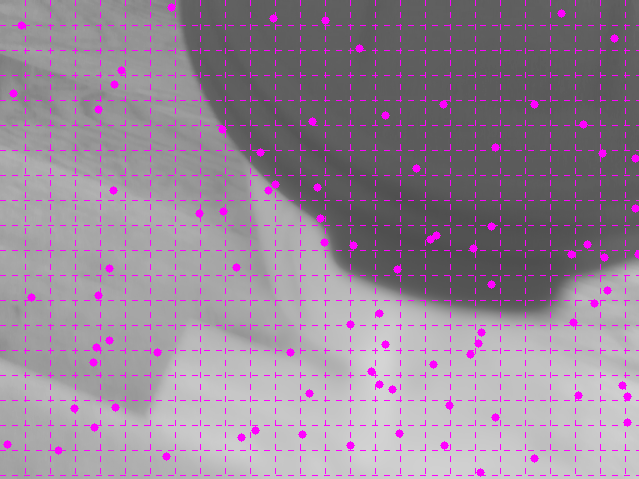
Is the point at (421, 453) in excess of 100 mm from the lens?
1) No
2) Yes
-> 2) Yes
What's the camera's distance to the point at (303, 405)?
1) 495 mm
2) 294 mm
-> 2) 294 mm
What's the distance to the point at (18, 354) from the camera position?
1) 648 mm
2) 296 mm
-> 2) 296 mm
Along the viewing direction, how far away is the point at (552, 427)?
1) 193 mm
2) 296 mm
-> 2) 296 mm
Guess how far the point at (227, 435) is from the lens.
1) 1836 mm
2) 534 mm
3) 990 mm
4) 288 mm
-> 4) 288 mm
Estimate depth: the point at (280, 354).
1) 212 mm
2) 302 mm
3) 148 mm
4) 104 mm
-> 2) 302 mm
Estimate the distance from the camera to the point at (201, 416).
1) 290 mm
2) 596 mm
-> 1) 290 mm
